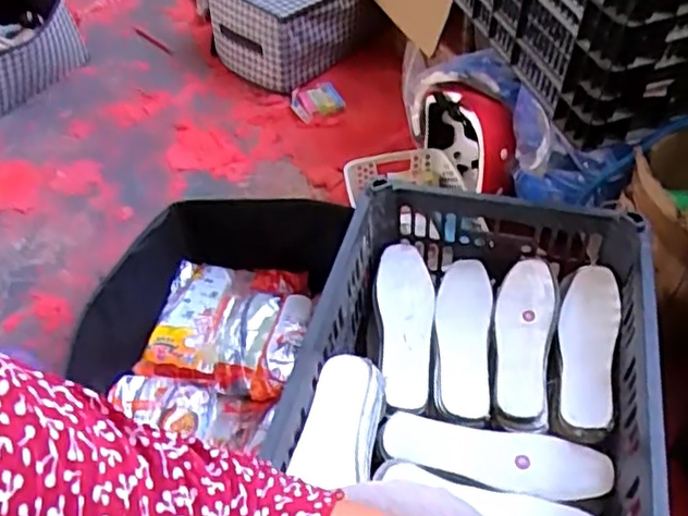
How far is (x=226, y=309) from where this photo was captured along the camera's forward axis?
1046 mm

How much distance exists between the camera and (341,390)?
713 mm

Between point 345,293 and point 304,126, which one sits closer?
point 345,293

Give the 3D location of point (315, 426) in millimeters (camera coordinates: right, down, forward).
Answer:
(-29, 172, 688)

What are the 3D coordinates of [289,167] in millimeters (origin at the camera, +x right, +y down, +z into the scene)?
(-114, -188, 1395)

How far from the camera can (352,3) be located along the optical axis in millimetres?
1523

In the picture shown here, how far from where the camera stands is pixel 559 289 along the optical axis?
850mm

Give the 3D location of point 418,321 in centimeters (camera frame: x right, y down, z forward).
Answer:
(9.2, 7.8, 83.0)

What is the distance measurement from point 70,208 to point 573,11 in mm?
995

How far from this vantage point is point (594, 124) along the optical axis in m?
0.850

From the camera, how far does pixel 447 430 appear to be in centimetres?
73.9

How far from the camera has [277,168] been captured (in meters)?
1.366

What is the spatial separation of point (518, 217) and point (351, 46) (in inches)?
33.86

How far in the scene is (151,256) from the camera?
3.493 ft

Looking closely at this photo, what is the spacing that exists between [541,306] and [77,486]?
0.679m

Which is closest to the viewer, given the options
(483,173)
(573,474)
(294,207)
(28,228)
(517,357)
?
(573,474)

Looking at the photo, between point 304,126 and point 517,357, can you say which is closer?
point 517,357

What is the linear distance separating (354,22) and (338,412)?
1053 millimetres

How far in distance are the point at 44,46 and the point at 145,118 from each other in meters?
0.362

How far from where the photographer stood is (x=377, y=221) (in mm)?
872

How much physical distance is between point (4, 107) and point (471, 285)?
1331 mm

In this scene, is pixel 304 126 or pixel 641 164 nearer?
pixel 641 164

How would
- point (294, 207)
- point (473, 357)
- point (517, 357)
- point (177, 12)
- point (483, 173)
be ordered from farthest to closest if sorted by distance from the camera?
point (177, 12), point (483, 173), point (294, 207), point (473, 357), point (517, 357)
